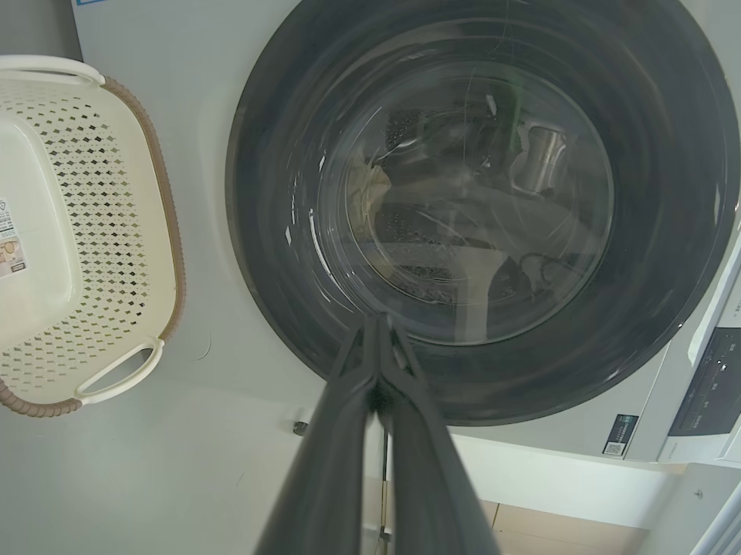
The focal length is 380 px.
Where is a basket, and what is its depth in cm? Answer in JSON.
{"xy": [32, 251], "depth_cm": 42.0}
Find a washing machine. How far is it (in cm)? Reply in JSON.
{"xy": [550, 176], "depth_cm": 38.2}
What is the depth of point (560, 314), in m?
0.41
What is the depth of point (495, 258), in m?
0.43
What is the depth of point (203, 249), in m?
0.49
